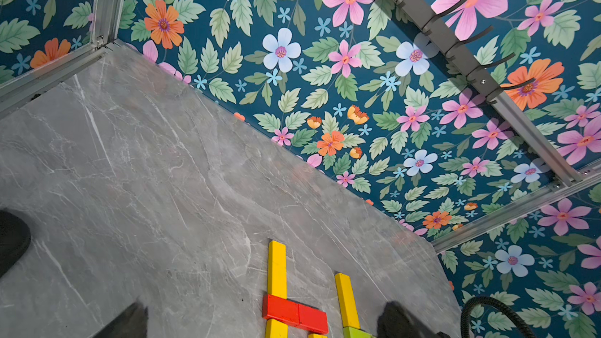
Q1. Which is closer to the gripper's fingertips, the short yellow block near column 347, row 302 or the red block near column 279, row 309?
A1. The red block

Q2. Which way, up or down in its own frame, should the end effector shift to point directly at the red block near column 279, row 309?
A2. Down

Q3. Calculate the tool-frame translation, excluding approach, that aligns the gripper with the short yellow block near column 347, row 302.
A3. 144 mm right / 313 mm down

